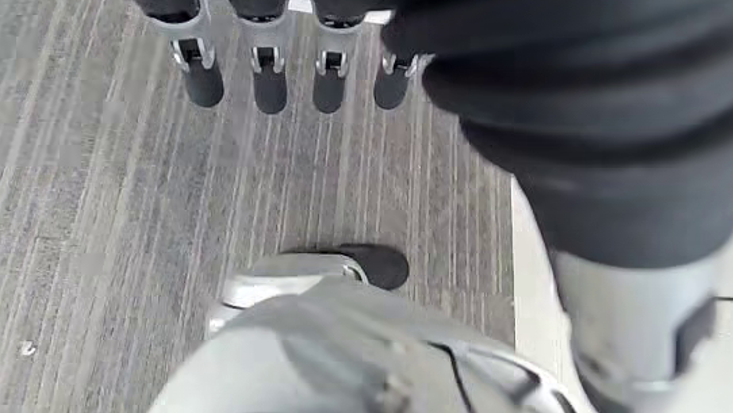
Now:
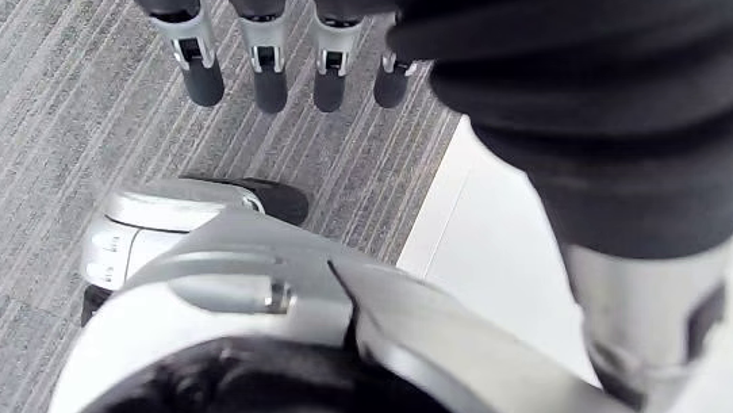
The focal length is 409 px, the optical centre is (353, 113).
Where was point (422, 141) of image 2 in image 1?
hidden
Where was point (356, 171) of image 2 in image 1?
[434, 195]
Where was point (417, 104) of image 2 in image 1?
hidden
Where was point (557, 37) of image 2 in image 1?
on the gripper
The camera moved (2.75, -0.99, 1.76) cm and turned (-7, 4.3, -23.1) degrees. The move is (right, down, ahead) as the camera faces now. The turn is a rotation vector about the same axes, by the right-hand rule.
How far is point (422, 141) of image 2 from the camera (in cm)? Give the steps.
In image 1: hidden, so can't triangulate
Depth ≈ 64.0 cm
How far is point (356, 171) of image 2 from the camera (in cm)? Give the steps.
In image 1: (434, 195)
Lens distortion: small
With the camera's turn undone = (434, 195) rotated by (7, -4.3, 23.1) degrees = (374, 163)
Parallax in x = 374 − 356 = 18 px
Pixels from centre = 374 − 353 = 21 px
Depth = (focal length × move right − pixels from centre × move ahead) ÷ parallax = (409 × 2.75 − 21 × 1.76) ÷ 18 = (1124.75 − 36.96) ÷ 18 = 1087.79 ÷ 18 = 60.4 cm
